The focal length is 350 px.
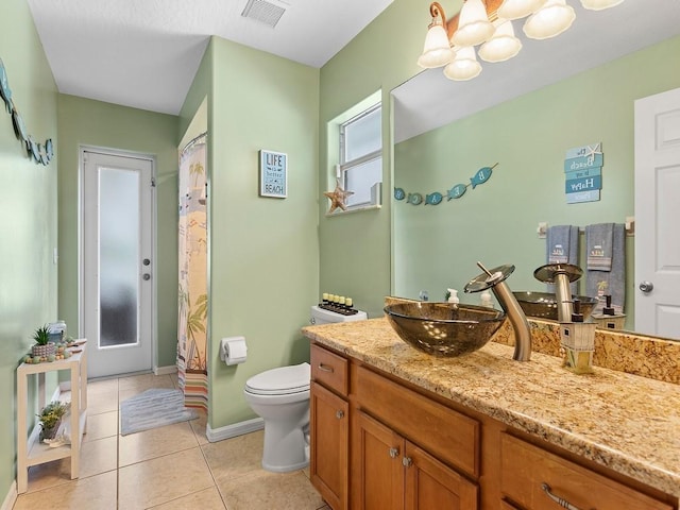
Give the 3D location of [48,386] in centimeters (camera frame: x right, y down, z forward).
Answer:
(-214, 96, 255)

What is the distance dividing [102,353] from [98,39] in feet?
8.94

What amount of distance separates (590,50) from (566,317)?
84 cm

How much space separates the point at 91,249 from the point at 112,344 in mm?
963

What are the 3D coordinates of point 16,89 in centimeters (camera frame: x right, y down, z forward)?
(-164, -84, 177)

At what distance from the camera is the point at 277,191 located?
249 cm

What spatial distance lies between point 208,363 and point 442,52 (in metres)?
2.22

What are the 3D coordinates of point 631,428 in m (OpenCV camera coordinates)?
(0.56, 0.34, 0.67)

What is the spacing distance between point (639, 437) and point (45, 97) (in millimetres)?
3564

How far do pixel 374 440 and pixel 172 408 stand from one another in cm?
212

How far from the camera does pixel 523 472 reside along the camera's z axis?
0.75 meters

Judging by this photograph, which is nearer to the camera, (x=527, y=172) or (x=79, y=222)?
(x=527, y=172)

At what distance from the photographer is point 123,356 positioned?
3.49 m

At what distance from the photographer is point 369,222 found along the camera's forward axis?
216cm

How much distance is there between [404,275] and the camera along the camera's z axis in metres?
1.90

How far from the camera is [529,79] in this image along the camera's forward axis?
1275 mm

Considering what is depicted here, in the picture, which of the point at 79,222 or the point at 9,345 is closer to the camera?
the point at 9,345

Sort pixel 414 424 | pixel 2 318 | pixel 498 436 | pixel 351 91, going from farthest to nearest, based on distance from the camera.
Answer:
pixel 351 91 > pixel 2 318 > pixel 414 424 > pixel 498 436

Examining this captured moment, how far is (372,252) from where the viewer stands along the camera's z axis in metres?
2.15

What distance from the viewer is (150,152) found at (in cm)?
354

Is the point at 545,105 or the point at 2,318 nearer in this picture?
the point at 545,105

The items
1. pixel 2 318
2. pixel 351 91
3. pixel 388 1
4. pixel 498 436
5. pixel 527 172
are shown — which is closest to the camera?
pixel 498 436

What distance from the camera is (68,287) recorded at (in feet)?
10.5
